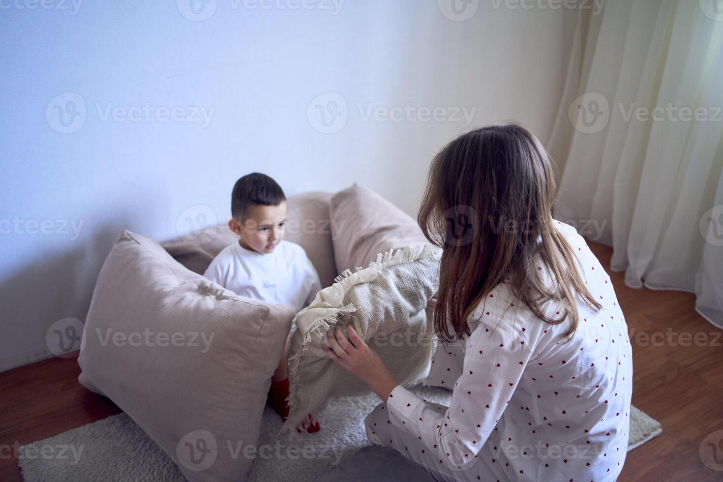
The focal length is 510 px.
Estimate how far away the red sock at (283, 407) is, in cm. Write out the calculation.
Opposite edges: (272, 380), (310, 433)
Physical size ≈ 18.9 cm
Size in the image = √((310 − 272)² + (433 − 380)²) = 65 px
Distance from the camera = focal length × physical size / size in the image = 510 × 18.9 / 65 = 148.3 cm
